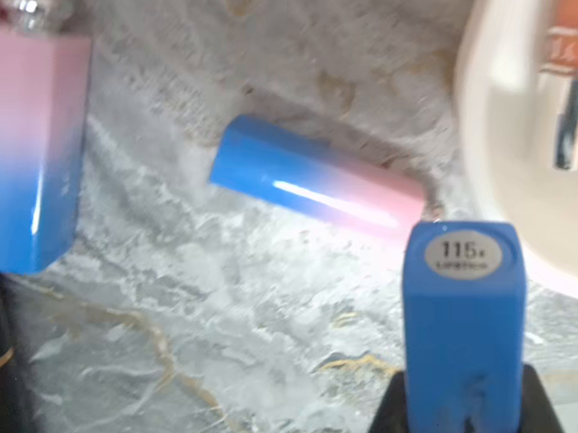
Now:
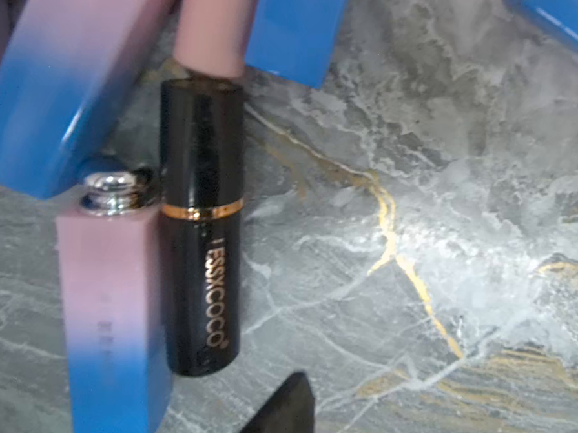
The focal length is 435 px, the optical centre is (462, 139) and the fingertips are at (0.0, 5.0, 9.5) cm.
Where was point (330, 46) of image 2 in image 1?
[51, 233]
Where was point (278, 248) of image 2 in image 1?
[64, 380]
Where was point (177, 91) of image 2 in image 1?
out of view
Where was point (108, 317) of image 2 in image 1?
out of view
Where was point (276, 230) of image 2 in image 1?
[59, 367]
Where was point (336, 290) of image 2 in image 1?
[127, 407]
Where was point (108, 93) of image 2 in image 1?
out of view
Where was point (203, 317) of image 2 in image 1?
out of view
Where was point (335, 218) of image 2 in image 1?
[111, 350]
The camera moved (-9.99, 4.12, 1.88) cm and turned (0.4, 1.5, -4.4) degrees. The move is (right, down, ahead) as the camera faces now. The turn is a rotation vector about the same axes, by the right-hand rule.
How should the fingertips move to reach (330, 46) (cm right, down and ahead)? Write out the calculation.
Match in image 1: (51, 233)
Lens distortion: small
With the camera's turn undone = (51, 233) rotated by (-0.4, -1.5, 4.4) degrees = (22, 206)
Disparity in x = 22 − 330 = -308 px
Pixels from centre = 22 − 462 = -440 px
Depth = (focal length × move right − pixels from centre × move ahead) ÷ disparity = (435 × (-9.99) − (-440) × 1.88) ÷ (-308) = (-4345.65 − (-827.2)) ÷ (-308) = -3518.45 ÷ (-308) = 11.4 cm
Right of the camera = (x − centre x) × depth ÷ focal length = (330 − 462) × 11.4 ÷ 435 = -3.5 cm
Down from the camera = (y − centre y) × depth ÷ focal length = (46 − 139) × 11.4 ÷ 435 = -2.4 cm
Offset = (right, down, depth) − fingertips = (-3.5, -2.4, 11.4) − (0.0, 5.0, 9.5) = (-3.5, -7.4, 1.9) cm
Between the fingers? no
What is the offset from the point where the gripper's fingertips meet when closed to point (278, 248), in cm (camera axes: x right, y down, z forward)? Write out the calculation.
Match in image 1: (64, 380)
Lens distortion: small
With the camera's turn undone = (64, 380) rotated by (-0.4, -1.5, 4.4) degrees = (23, 358)
Disparity in x = 23 − 278 = -255 px
Pixels from centre = 23 − 462 = -439 px
Depth = (focal length × move right − pixels from centre × move ahead) ÷ disparity = (435 × (-9.99) − (-439) × 1.88) ÷ (-255) = (-4345.65 − (-825.32)) ÷ (-255) = -3520.33 ÷ (-255) = 13.8 cm
Right of the camera ≈ -5.9 cm
Down from the camera ≈ 3.2 cm
Offset = (right, down, depth) − fingertips = (-5.9, 3.2, 13.8) − (0.0, 5.0, 9.5) = (-5.9, -1.8, 4.3) cm
Between the fingers? no
